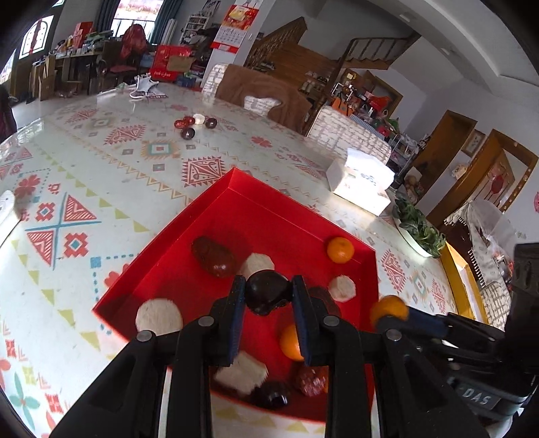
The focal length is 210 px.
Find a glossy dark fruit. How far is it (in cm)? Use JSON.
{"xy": [265, 292], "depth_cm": 10.9}
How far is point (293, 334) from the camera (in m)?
0.153
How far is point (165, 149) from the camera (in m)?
0.298
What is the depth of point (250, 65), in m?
2.604
